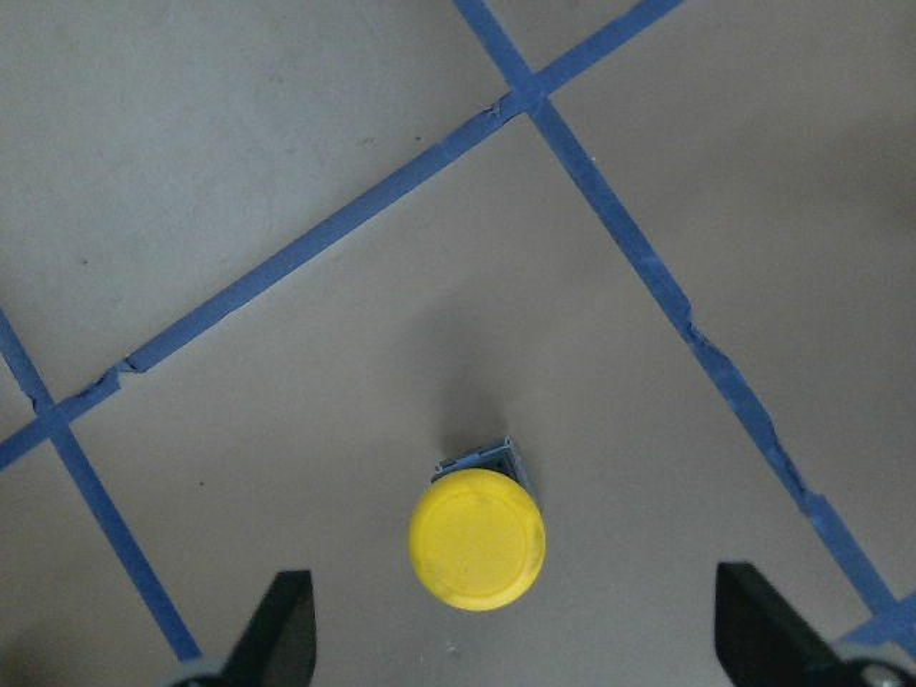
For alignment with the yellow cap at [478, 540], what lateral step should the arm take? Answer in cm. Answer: Left 0.7 cm.
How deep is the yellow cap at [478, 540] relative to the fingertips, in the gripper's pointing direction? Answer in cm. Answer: 3.4 cm.
